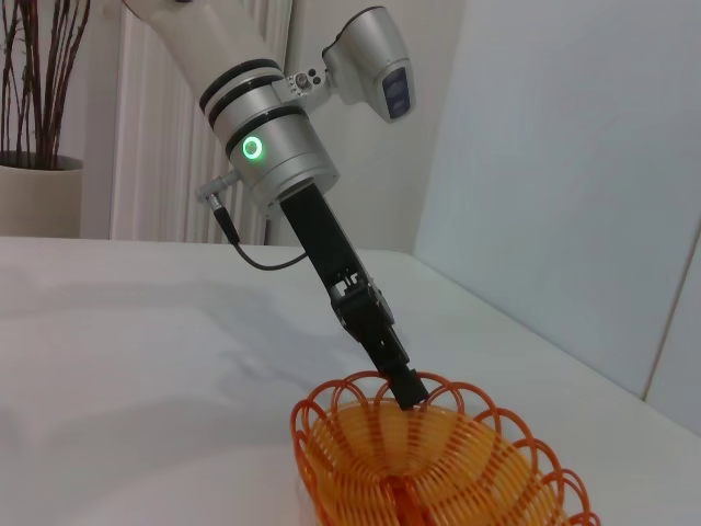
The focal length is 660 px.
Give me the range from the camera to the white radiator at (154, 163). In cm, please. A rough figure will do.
195 centimetres or so.

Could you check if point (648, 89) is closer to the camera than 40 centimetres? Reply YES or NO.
NO.

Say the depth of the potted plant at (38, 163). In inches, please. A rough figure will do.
Close to 77 inches.

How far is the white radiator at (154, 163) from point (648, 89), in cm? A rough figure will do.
Around 162 centimetres, point to point.

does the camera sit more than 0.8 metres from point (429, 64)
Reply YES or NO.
YES.

